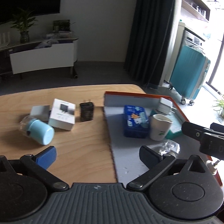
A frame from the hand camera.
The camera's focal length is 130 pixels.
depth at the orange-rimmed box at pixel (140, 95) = 36.8 cm
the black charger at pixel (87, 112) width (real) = 3.4 cm
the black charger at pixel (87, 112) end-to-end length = 4.9 cm
